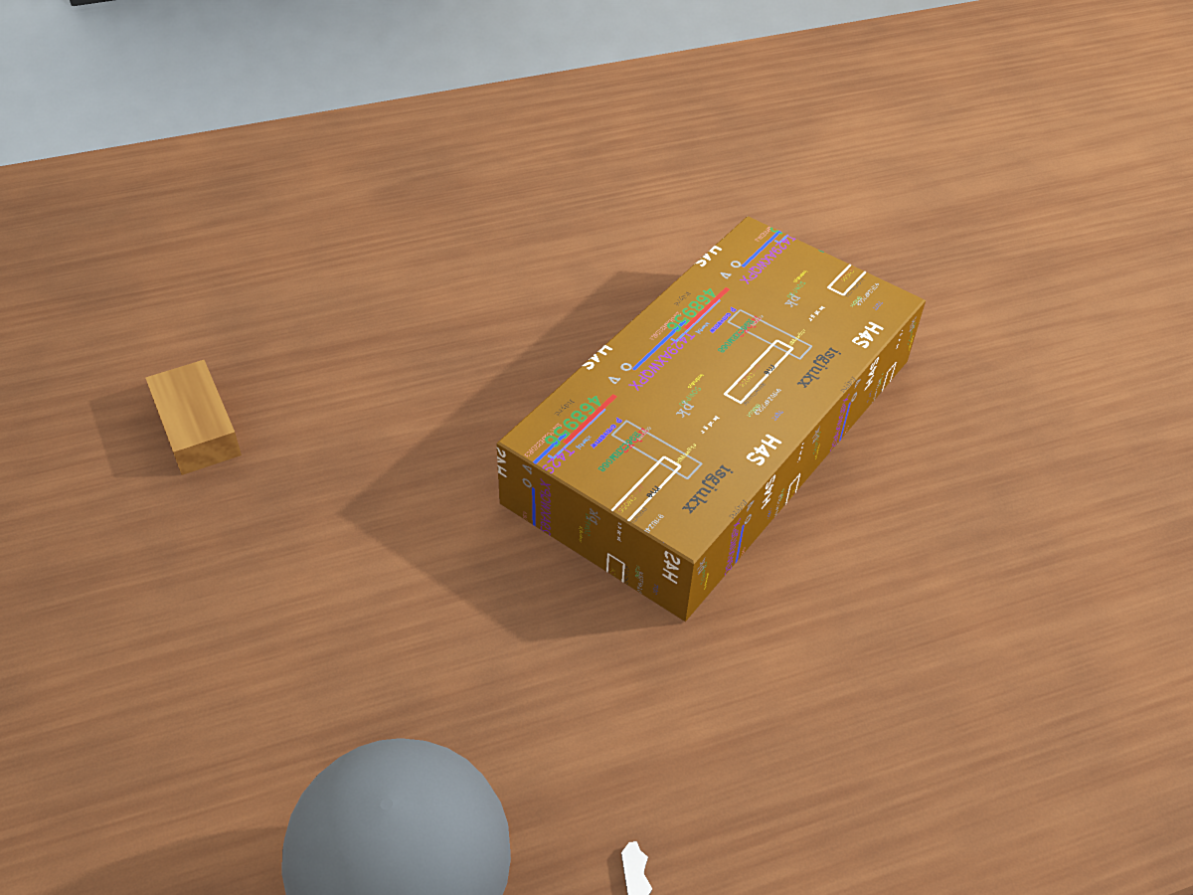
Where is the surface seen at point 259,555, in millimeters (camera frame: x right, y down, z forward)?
(-130, 42, 478)

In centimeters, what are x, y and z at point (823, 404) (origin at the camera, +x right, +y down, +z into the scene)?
(8.9, -1.7, 48.6)

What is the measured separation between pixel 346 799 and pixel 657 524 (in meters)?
0.152

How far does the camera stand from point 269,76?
2179 millimetres

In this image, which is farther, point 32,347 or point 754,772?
point 32,347

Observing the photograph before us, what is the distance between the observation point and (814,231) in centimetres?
61.6

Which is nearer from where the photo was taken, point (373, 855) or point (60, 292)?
point (373, 855)

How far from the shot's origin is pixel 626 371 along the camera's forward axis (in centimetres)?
49.5

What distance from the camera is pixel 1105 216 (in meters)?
0.630

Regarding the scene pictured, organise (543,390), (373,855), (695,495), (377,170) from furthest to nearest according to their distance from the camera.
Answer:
(377,170) → (543,390) → (695,495) → (373,855)

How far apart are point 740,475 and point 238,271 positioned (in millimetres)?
271

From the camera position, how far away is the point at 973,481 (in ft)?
1.680

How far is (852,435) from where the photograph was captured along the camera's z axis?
527 mm

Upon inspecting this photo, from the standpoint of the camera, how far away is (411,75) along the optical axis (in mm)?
2193

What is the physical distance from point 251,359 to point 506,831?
268 millimetres

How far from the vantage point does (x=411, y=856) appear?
0.336 metres

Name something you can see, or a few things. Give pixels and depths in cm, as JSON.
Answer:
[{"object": "box", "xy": [707, 413], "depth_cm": 48.1}]

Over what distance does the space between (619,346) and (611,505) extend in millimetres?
83
